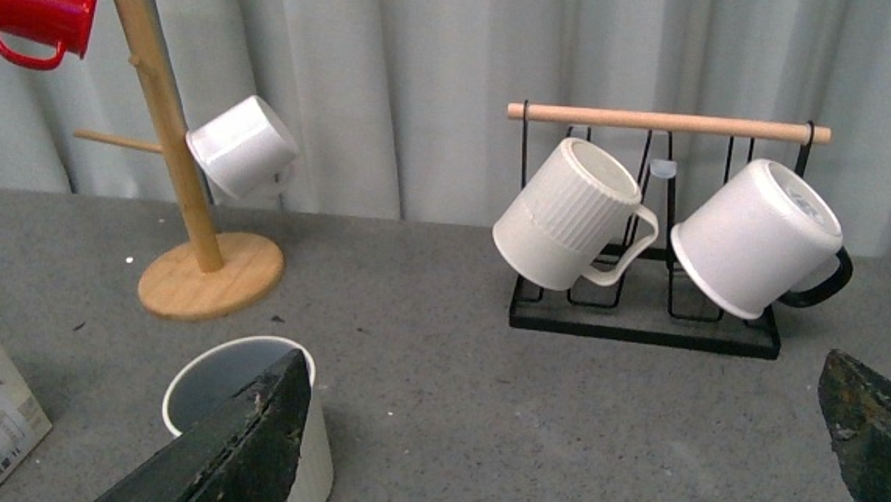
> Right or left? Which way must the black rack @ <665, 311> be moved for it to appear horizontally centred in the photo?
left
> Can you tell me if the cup is too wide for a gripper that opens to 10 inches? True or false?
false
> The cup is the goal: which vertical direction on screen gets the black rack @ <665, 311> there?
up
> Should the cup be moved right or left so that it lands in the horizontal middle of the photo?
left
